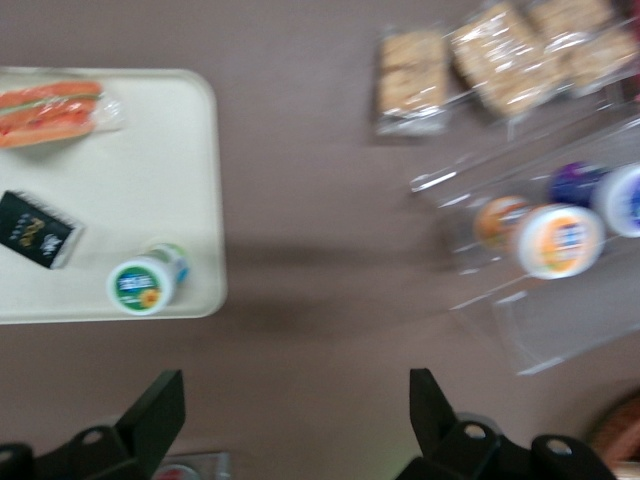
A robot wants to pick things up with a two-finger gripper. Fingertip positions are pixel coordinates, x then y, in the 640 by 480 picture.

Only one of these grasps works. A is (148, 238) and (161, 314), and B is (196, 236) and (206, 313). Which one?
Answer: A

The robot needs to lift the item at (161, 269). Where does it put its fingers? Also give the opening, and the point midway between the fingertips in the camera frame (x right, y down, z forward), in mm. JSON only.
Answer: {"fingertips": [[122, 249], [178, 305]], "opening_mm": 77, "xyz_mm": [-173, 37, 382]}

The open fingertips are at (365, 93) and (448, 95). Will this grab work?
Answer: Yes

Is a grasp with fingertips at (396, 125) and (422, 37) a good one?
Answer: No

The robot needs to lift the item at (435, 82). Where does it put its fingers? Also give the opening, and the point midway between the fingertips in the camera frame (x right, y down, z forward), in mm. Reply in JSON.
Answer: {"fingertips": [[369, 79], [447, 83]], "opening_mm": 83, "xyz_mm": [87, -164, 395]}

